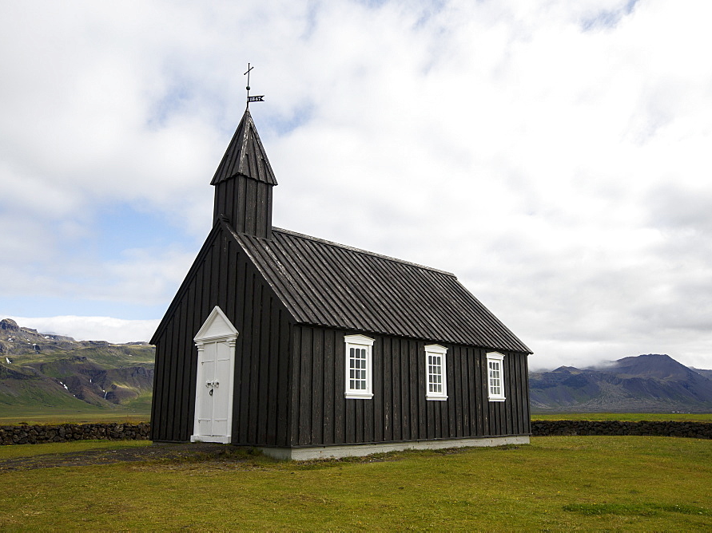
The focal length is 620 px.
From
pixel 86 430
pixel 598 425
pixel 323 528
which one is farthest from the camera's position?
pixel 598 425

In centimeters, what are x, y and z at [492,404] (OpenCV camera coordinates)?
(543, 548, 2454)

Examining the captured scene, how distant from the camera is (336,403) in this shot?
1820 cm

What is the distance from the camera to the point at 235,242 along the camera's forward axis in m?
19.9

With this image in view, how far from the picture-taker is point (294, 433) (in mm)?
16835

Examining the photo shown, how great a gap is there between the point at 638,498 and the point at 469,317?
49.4 feet

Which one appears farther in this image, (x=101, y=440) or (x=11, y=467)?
(x=101, y=440)

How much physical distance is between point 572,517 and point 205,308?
1407 cm

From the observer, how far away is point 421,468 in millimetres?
15483

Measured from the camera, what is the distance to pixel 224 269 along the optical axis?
20.2 meters

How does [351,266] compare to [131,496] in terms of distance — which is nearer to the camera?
[131,496]

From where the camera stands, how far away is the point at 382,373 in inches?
782

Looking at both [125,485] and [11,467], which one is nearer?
[125,485]

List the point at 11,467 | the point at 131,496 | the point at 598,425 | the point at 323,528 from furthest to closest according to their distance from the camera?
the point at 598,425, the point at 11,467, the point at 131,496, the point at 323,528

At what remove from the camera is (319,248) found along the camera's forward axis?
23191mm

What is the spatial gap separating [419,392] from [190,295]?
28.1 feet

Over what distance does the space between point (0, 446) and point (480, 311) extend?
21.1 metres

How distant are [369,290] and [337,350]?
4301 mm

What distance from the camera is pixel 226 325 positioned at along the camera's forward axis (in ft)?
63.8

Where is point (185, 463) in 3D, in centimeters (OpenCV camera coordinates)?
(-430, 498, 1577)

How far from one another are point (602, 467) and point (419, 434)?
6506mm

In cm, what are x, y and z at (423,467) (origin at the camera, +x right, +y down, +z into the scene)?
(170, 510, 1565)

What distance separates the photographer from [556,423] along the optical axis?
36.8m
